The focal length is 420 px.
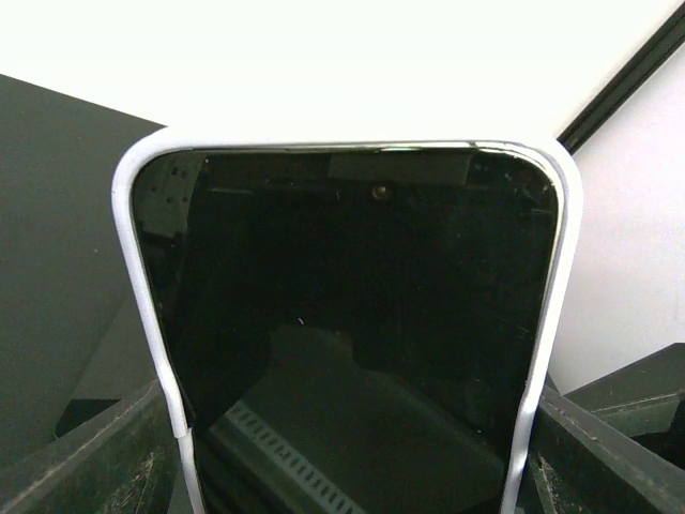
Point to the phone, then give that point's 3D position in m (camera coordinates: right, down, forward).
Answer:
(353, 311), at (0.002, 0.010, 0.080)

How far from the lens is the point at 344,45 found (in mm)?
548

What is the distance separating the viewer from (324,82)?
22.84 inches

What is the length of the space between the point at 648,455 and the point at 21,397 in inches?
14.15

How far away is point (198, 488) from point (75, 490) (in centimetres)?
3.6

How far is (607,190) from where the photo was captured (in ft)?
2.180

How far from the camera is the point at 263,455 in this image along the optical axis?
96 millimetres

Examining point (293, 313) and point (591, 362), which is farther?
point (591, 362)

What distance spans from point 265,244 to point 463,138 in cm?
3.8

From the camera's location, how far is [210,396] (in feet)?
0.300

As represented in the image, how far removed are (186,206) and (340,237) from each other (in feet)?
0.092

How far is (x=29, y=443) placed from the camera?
0.901 ft

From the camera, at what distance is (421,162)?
68 millimetres

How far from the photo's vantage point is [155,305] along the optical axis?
0.082m

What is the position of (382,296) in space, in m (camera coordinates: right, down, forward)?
(0.007, 0.007, 0.078)

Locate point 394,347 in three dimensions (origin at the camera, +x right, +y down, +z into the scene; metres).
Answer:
(0.010, 0.017, 0.082)

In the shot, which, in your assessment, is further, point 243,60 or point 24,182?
point 243,60

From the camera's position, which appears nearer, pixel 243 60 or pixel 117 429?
pixel 117 429
